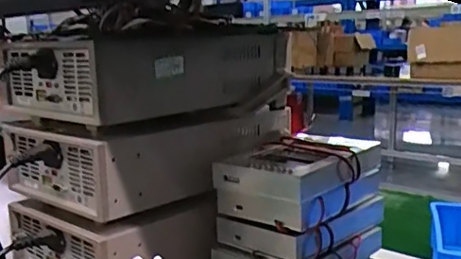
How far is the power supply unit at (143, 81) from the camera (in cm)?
71.2
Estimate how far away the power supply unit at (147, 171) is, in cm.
73.2
